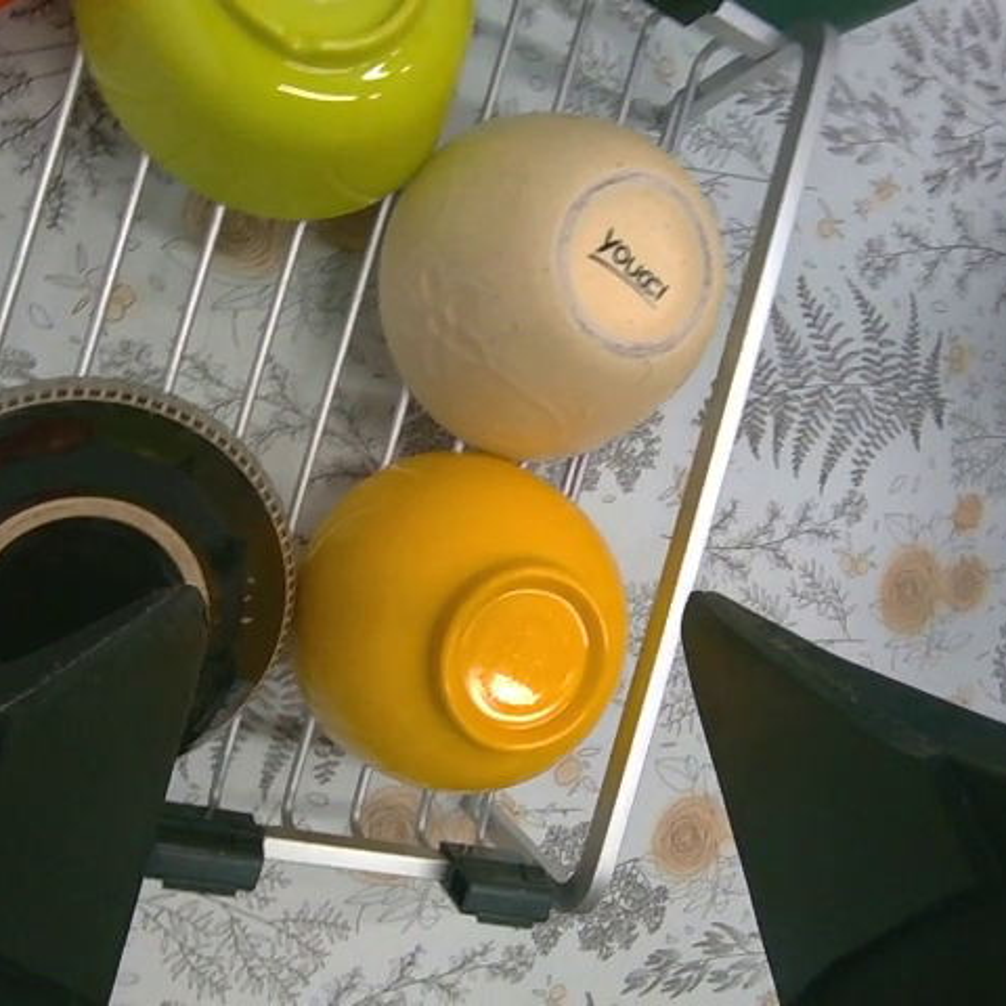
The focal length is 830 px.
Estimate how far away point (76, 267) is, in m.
0.27
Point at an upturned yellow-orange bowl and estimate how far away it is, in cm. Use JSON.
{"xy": [462, 623], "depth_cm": 21.6}
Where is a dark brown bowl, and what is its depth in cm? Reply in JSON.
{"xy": [78, 556], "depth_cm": 17.8}
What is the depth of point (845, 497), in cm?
39.7
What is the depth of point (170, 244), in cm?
27.6
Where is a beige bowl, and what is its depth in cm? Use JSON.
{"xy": [550, 283], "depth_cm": 21.2}
